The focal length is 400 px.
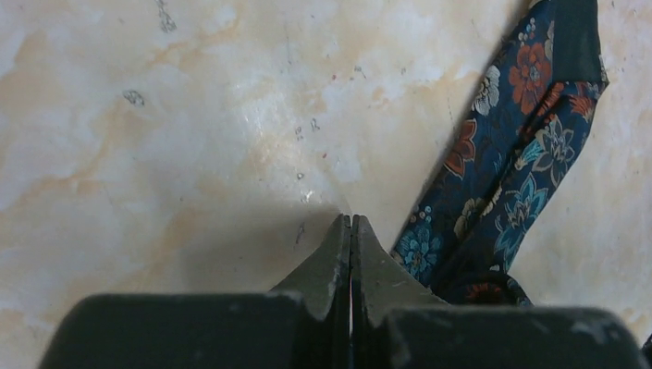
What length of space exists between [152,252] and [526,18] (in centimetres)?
18.9

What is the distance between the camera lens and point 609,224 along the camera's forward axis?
10.13 inches

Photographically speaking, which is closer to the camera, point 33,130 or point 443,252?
point 33,130

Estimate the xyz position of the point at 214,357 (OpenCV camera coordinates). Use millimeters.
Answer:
(-9, 14, 32)

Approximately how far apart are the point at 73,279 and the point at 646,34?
0.351m

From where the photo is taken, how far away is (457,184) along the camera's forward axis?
173mm

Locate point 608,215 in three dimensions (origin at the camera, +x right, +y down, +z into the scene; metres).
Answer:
(0.190, 0.021, 0.255)

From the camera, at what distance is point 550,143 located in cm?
19.1

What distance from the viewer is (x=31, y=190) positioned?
10.7 cm

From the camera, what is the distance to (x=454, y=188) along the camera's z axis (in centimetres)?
17.2

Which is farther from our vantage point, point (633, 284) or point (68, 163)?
point (633, 284)

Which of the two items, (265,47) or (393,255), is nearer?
(265,47)

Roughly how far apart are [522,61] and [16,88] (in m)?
0.195

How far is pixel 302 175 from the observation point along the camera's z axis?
0.472ft

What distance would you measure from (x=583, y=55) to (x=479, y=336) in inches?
8.94

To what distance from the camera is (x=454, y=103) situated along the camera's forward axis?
6.95 inches

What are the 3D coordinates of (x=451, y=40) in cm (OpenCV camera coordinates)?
(5.6, -6.4, 17.2)

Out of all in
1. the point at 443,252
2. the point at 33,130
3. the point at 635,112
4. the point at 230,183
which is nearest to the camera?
the point at 33,130

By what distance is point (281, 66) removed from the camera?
13.6 centimetres

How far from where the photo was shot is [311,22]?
5.49 inches

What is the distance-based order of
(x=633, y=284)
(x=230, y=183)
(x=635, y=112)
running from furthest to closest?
(x=633, y=284) → (x=635, y=112) → (x=230, y=183)

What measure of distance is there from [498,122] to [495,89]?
0.016 m

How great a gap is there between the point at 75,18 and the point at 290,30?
62 mm
